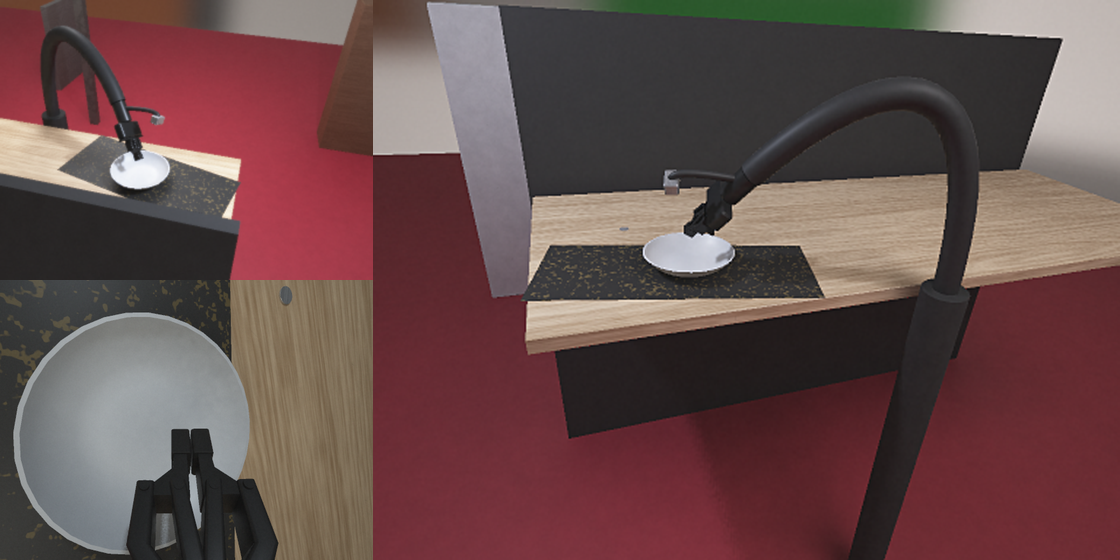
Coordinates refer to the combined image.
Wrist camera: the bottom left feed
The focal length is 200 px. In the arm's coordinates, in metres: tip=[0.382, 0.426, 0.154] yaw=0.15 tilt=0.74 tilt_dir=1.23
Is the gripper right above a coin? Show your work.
Coin: pixel (285, 295)
Spot straight below the gripper: (153, 427)
Gap right in the image ~ 0.172 m
Gap up in the image ~ 0.149 m
Image right, in the arm's axes = (cos(yaw), sin(yaw)) = (cos(0.15), sin(0.15)) = (0.989, 0.149)
Image up, in the arm's axes = (-sin(yaw), cos(yaw)) = (-0.149, 0.989)
Move = gap right * image right + gap up * image up = 0.172 * (0.989, 0.149) + 0.149 * (-0.149, 0.989) = (0.148, 0.173) m
Target = tip + move = (0.382, 0.426) + (0.148, 0.173) = (0.530, 0.599) m
Length of the move = sqrt(0.148**2 + 0.173**2) = 0.228 m
Lined up (within 0.02 m)? 0.228 >= 0.02, so no
